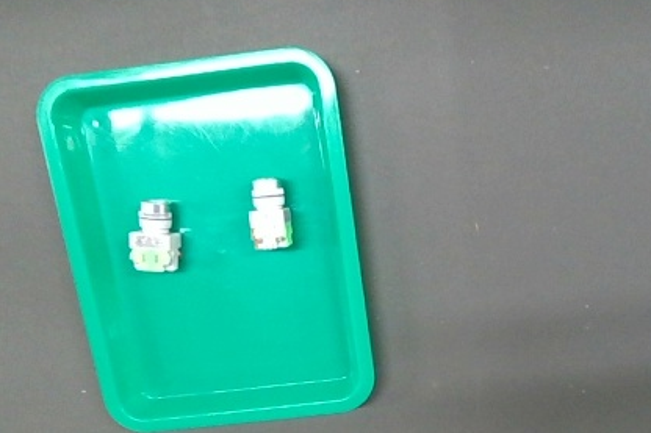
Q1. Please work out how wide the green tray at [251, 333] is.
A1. 0.262 m.

